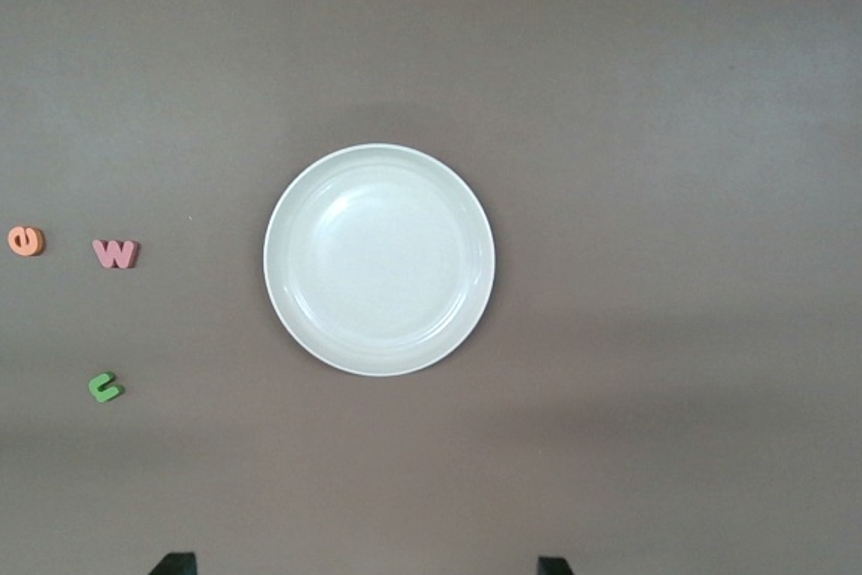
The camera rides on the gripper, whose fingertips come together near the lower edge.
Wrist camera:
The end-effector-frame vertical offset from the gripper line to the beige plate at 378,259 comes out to 10.7 cm up.
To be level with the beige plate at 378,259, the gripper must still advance 36.6 cm.
